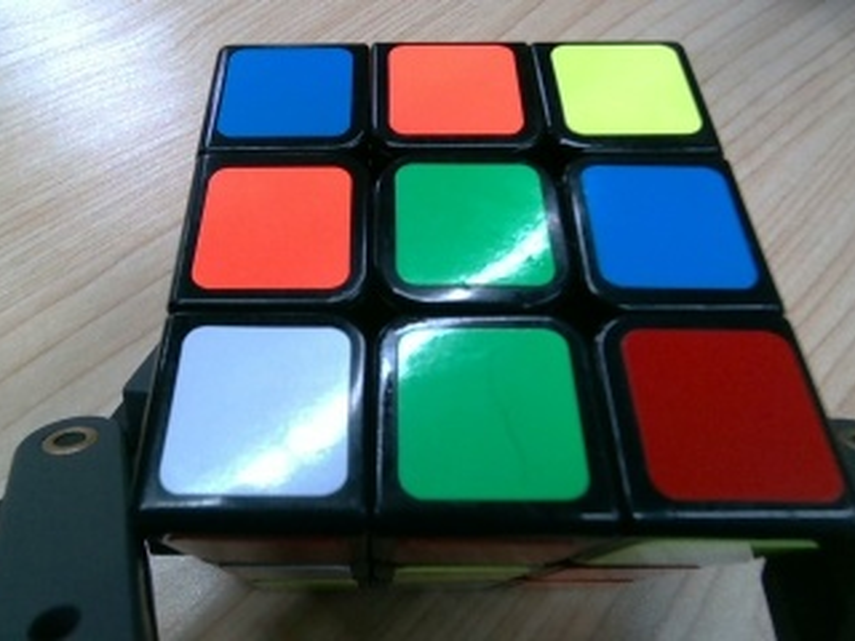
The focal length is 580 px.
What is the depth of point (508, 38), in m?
0.157
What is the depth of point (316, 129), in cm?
6.7
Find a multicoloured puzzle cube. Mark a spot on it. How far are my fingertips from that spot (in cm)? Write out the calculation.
Where the fingertips would meet: at (417, 330), depth ≈ 11.2 cm
Multicoloured puzzle cube: at (468, 268), depth ≈ 5.8 cm
Forward = object depth − fingertip depth = 5.8 − 11.2 = -5.4 cm
Right of the fingertips ≈ 0.1 cm
Down from the fingertips ≈ -0.7 cm
Total distance = √(forward² + right² + down²) = √((-5.4)² + 0.1² + (-0.7)²) = 5.4 cm
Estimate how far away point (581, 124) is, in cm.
6.6
